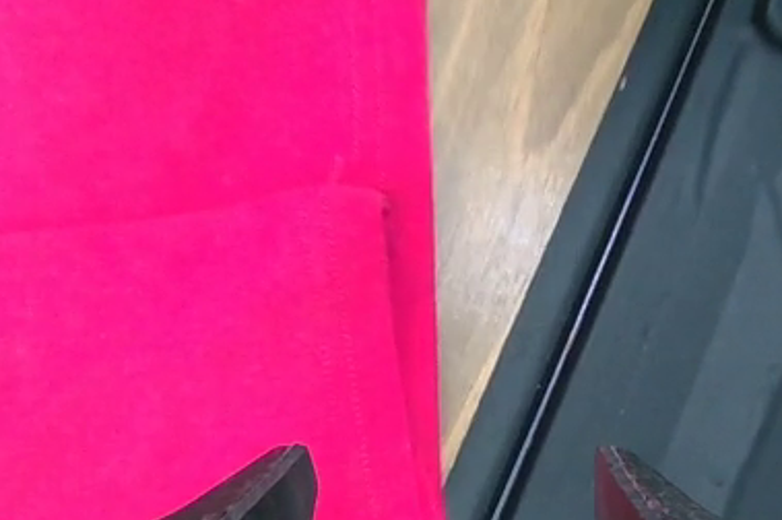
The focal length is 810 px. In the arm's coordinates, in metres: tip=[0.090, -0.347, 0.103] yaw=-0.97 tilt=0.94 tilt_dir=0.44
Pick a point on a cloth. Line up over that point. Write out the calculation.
Cloth: at (128, 197)
Spot straight below the gripper: (407, 440)
Gap right in the picture ~ -0.075 m
Gap up in the picture ~ 0.068 m
Picture right, in the arm's axes = (cos(yaw), sin(yaw)) = (cos(-0.97), sin(-0.97)) = (0.565, -0.825)
Picture up, in the arm's axes = (-sin(yaw), cos(yaw)) = (0.825, 0.565)
Move = gap right * picture right + gap up * picture up = -0.075 * (0.565, -0.825) + 0.068 * (0.825, 0.565) = (0.014, 0.100) m
Goal = tip + move = (0.090, -0.347) + (0.014, 0.100) = (0.104, -0.247) m
Distance to move = sqrt(0.014**2 + 0.100**2) = 0.101 m
Already lined up (within 0.02 m)? 0.101 >= 0.02, so no
